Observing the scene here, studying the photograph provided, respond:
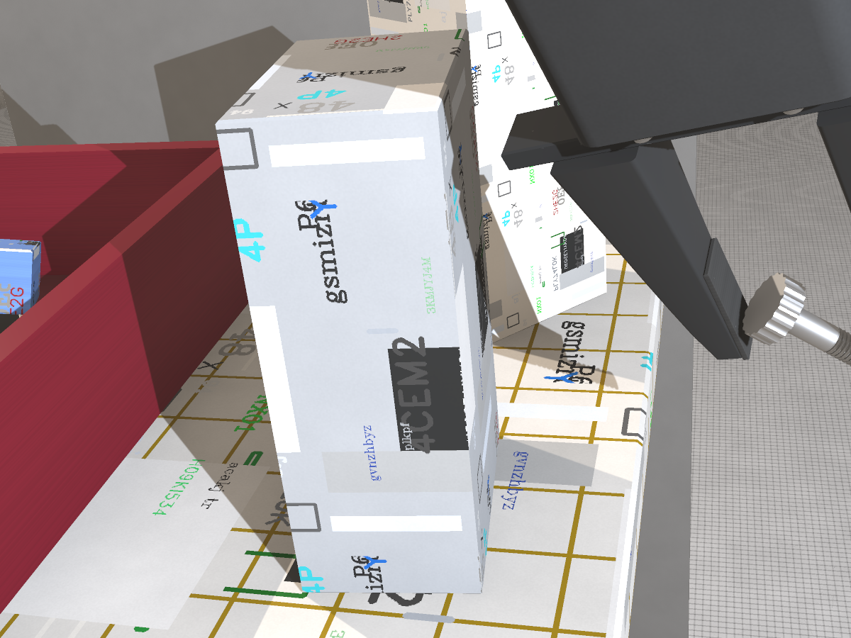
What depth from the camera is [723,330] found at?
0.30 metres

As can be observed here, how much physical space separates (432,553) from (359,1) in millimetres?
659

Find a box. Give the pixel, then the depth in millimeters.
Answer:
[371, 305], 302 millimeters

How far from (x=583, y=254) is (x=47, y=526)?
0.27 m

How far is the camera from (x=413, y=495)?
1.083 ft

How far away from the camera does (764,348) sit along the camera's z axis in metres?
2.03

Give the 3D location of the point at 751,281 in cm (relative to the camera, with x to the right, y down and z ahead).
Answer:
(68.7, -8.0, 228.5)

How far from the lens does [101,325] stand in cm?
41.9

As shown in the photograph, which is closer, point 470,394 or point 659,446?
point 470,394

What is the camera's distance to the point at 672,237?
10.75 inches

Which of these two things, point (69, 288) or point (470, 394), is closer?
point (470, 394)

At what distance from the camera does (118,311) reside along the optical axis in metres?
0.43

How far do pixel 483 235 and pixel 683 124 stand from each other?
151 millimetres

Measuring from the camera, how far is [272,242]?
297mm

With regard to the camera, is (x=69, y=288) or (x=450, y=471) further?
(x=69, y=288)

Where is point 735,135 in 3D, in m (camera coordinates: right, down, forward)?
(0.897, -0.531, 3.143)

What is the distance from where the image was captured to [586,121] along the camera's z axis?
247mm

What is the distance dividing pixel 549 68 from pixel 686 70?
3.0 centimetres
